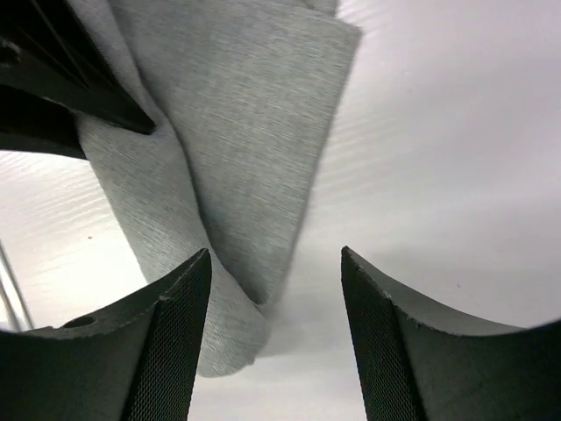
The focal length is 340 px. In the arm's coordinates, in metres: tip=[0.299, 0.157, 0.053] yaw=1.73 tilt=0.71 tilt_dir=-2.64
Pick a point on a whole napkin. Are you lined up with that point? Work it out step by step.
Whole napkin: at (238, 79)
Going straight down, the gripper lands at: (297, 232)
Offset right in the image ~ -0.032 m
Offset up in the image ~ 0.082 m
Image right, in the arm's axes = (cos(yaw), sin(yaw)) = (cos(1.73), sin(1.73)) = (-0.159, 0.987)
Image up, in the arm's axes = (-sin(yaw), cos(yaw)) = (-0.987, -0.159)
Move = offset right * image right + offset up * image up = -0.032 * (-0.159, 0.987) + 0.082 * (-0.987, -0.159) = (-0.076, -0.045) m
Goal = tip + move = (0.299, 0.157) + (-0.076, -0.045) = (0.223, 0.112) m
Length of the move = sqrt((-0.076)**2 + (-0.045)**2) = 0.088 m
Lined up (within 0.02 m)? 0.088 >= 0.02, so no
